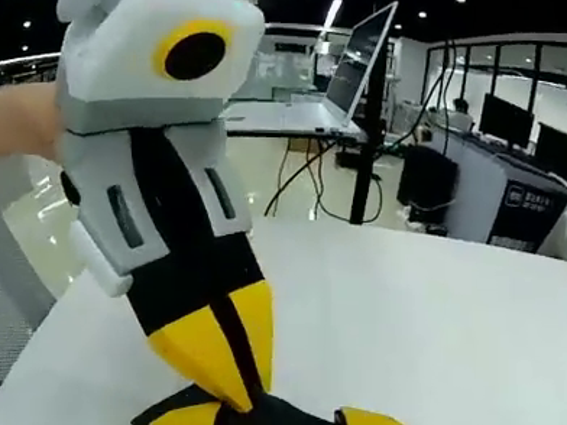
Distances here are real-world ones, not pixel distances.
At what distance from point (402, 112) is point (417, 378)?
565.5 centimetres

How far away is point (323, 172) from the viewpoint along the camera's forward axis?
11.311ft

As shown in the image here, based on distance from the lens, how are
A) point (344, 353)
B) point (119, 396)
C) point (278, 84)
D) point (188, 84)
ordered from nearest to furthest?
point (188, 84)
point (119, 396)
point (344, 353)
point (278, 84)

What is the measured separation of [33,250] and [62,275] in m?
0.627

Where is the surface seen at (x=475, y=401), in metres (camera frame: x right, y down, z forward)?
(0.171, 0.153, 0.188)

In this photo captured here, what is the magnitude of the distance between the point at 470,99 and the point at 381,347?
18.329ft

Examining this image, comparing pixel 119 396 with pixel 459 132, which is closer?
pixel 119 396

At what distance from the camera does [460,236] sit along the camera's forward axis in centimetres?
197.3

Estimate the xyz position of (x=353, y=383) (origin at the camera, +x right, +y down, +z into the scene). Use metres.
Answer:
(0.057, 0.133, 0.210)

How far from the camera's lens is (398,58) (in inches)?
213.34

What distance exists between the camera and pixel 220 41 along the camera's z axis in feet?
0.312

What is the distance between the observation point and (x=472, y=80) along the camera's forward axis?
4.251m

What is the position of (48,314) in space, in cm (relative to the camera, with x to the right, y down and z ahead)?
(-25.4, 9.6, 24.3)

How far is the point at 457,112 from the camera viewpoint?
342.0 centimetres

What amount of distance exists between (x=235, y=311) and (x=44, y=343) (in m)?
0.243

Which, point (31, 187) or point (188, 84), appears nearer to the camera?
point (188, 84)

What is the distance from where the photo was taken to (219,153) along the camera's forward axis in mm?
142

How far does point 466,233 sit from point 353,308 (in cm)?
203.4

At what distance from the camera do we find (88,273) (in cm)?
30.9

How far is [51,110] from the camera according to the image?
0.357ft

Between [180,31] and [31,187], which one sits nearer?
[180,31]

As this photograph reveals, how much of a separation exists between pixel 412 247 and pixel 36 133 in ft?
1.458

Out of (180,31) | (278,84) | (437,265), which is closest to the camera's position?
(180,31)
